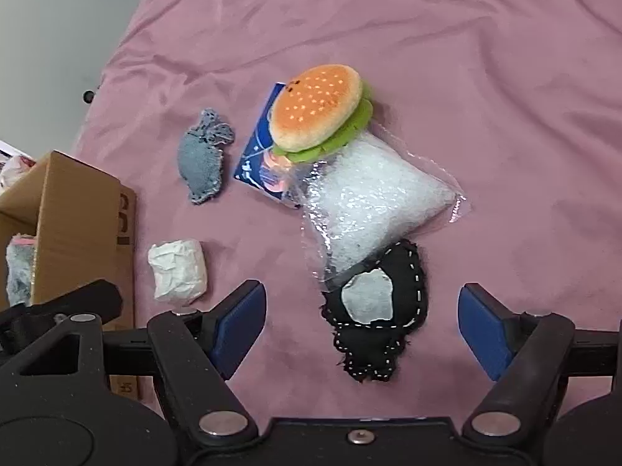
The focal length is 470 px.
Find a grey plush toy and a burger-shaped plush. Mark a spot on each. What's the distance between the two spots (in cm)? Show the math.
Grey plush toy: at (201, 159), depth ~ 32.6 cm
Burger-shaped plush: at (322, 109), depth ~ 24.0 cm
Offset across the image ~ 9.9 cm
Depth offset = 32.6 - 24.0 = 8.6 cm
Straight-line distance = sqrt(offset across the image**2 + depth offset**2) = sqrt(9.9**2 + 8.6**2) = 13.1 cm
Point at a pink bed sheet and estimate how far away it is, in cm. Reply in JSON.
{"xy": [591, 8], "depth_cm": 23.0}
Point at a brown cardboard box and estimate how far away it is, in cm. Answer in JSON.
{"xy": [76, 210], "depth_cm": 32.2}
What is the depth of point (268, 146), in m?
0.29
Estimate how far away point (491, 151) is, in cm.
22.8
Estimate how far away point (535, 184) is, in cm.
20.9
